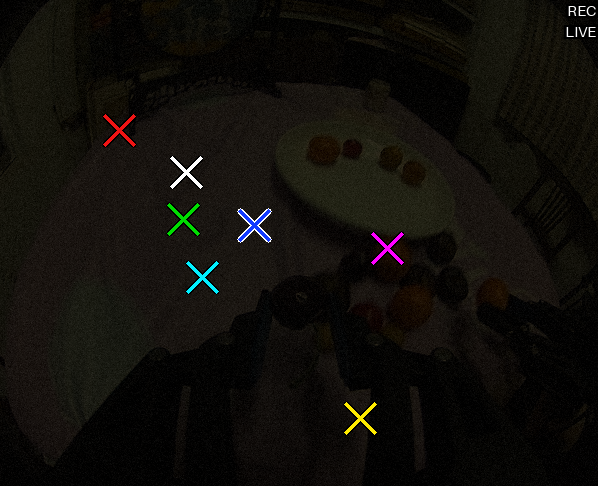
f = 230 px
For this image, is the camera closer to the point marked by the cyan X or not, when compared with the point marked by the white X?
yes
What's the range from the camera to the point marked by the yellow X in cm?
about 12.7 cm
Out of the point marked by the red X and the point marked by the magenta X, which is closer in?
the point marked by the magenta X
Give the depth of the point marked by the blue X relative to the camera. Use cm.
about 23.3 cm
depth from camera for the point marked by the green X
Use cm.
about 22.3 cm
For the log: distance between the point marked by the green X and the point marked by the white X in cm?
about 8.8 cm
